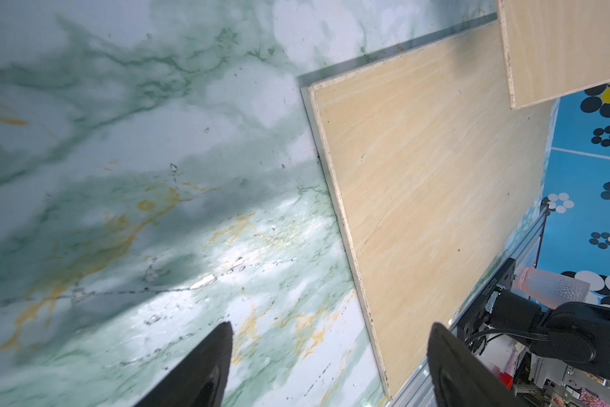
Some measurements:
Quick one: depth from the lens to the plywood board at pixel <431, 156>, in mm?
209 mm
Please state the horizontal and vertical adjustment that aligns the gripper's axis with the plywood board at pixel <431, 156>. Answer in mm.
92 mm to the right; 26 mm up
